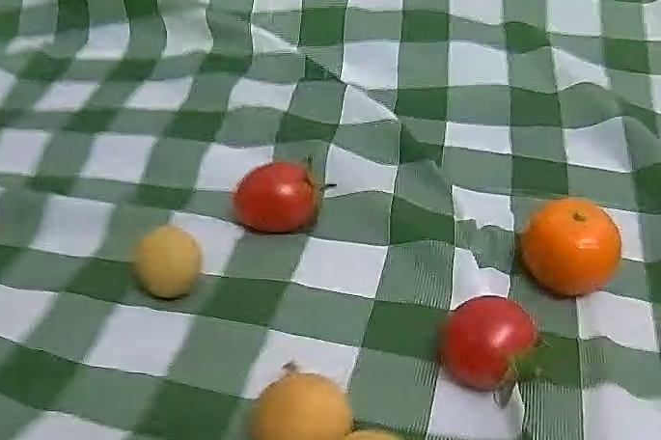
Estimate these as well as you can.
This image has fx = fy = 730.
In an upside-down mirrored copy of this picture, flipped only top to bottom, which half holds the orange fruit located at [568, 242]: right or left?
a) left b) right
b) right
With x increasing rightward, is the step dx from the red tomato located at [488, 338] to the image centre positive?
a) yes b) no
b) no
